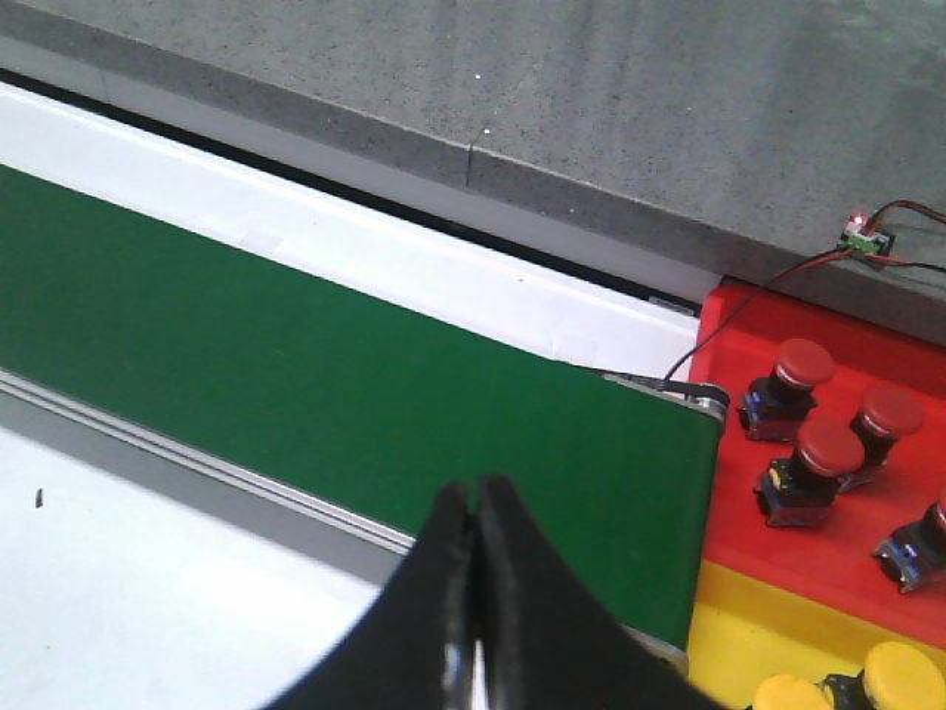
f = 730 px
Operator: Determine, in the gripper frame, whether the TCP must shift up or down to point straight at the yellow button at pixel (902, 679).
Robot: Down.
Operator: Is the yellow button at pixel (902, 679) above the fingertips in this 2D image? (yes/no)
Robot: No.
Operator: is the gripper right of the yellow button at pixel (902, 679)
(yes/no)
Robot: No.
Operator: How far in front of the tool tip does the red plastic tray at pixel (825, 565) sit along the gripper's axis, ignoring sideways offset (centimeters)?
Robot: 28.8 cm.
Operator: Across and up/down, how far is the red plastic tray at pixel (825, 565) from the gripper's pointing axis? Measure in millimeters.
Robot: Right 220 mm; down 226 mm.
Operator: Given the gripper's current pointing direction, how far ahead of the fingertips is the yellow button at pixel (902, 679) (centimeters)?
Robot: 16.9 cm.
